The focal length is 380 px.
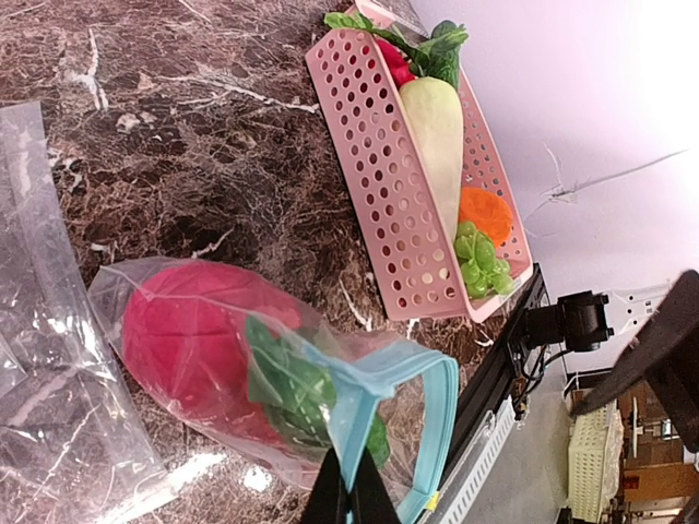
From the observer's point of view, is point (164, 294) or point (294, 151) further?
point (294, 151)

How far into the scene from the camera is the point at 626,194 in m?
0.559

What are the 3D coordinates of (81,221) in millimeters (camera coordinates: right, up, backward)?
(-138, 23, -167)

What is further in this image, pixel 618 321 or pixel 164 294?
pixel 618 321

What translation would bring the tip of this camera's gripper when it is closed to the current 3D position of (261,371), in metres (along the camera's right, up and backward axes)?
(-0.026, 0.022, -0.014)

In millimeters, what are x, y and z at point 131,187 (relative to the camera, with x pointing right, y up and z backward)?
(-121, 44, -191)

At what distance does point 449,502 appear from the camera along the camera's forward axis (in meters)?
0.324

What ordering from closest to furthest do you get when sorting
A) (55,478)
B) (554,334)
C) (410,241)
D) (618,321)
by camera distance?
1. (55,478)
2. (410,241)
3. (618,321)
4. (554,334)

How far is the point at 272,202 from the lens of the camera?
0.263m

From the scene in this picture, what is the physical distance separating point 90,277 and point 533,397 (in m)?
0.628

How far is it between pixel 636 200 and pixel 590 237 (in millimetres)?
124

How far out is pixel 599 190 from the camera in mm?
592

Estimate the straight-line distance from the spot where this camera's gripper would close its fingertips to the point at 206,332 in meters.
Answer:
0.060

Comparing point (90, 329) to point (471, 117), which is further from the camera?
point (471, 117)

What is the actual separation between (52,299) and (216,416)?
11.0 centimetres

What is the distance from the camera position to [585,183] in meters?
0.605

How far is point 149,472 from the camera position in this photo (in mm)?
158

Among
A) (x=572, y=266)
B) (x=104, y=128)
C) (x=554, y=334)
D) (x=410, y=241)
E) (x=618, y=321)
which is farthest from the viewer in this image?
(x=572, y=266)

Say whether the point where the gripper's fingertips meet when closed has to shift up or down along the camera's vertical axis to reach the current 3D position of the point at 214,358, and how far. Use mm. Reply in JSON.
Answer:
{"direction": "up", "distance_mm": 23}

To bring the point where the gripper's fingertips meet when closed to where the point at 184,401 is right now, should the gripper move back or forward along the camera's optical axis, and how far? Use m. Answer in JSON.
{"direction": "forward", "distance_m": 0.027}

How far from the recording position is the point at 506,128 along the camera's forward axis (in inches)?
26.27

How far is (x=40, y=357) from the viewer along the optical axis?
0.445 feet

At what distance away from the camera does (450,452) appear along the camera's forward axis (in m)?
0.346

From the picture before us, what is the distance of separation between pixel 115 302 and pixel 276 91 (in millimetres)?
219

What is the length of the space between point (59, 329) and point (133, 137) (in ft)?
0.399

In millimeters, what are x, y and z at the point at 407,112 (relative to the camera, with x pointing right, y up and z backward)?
(52, 115, -268)

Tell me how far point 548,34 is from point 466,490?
2.498 feet
